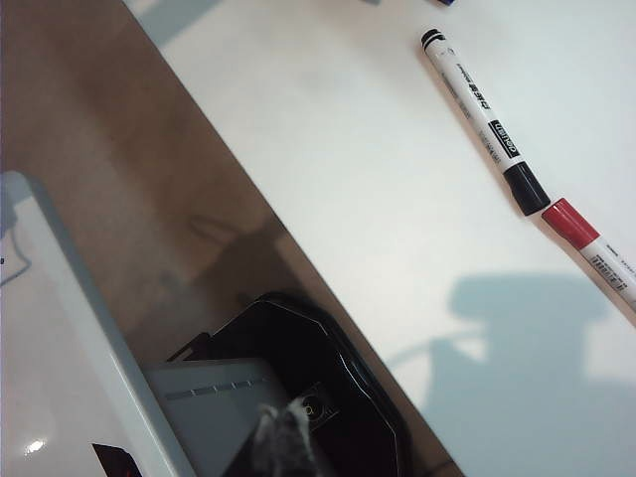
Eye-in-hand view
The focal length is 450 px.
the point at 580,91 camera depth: 0.294m
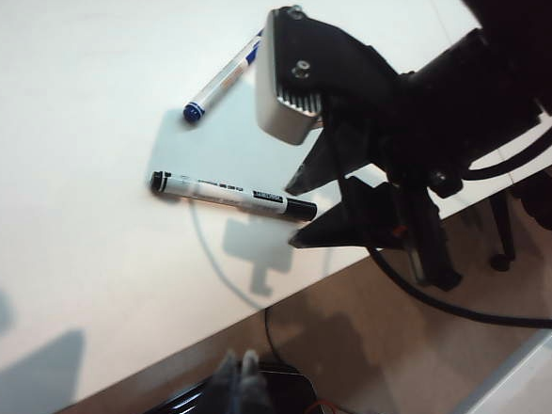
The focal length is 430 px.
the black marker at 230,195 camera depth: 0.347m
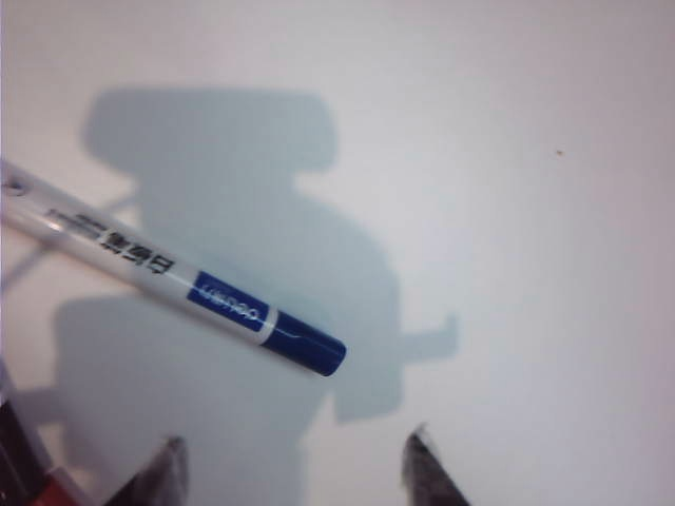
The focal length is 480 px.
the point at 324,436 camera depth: 0.204m
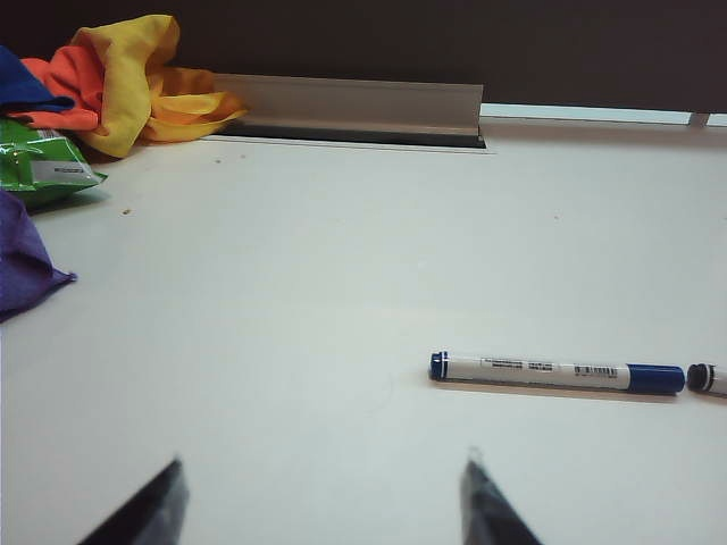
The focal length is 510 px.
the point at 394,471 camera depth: 0.253m
